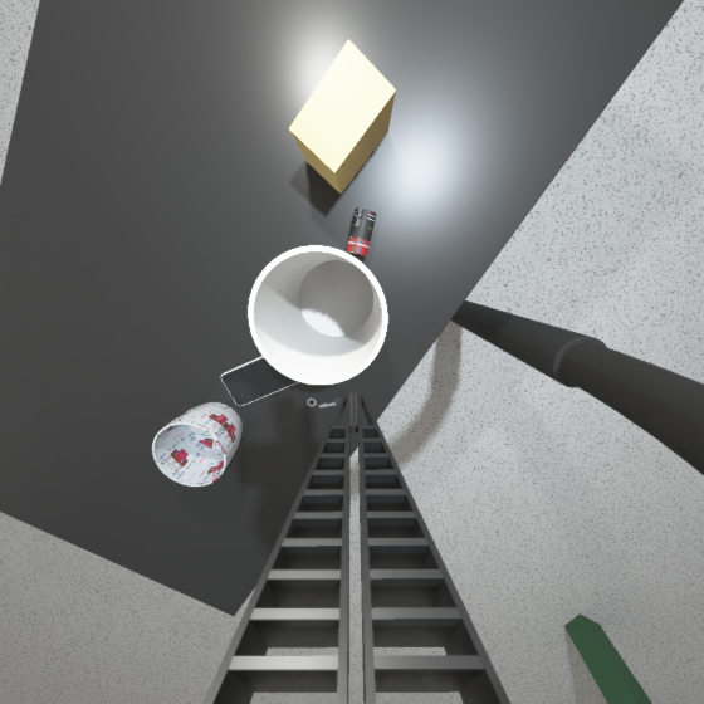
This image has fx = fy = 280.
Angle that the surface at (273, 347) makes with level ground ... 90 deg
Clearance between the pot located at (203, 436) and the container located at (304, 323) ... 20.9cm
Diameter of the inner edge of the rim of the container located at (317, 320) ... 12.7cm
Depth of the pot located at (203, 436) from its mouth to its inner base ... 8.6cm
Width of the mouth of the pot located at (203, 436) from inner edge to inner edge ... 11.4cm
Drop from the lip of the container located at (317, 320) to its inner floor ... 19.8cm
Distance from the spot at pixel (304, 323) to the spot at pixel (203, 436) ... 31.0cm
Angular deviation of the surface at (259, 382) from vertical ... 90 deg
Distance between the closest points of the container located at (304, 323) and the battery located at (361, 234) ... 0.9cm
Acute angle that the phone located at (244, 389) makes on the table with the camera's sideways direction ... 24 deg
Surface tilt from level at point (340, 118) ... 0 deg
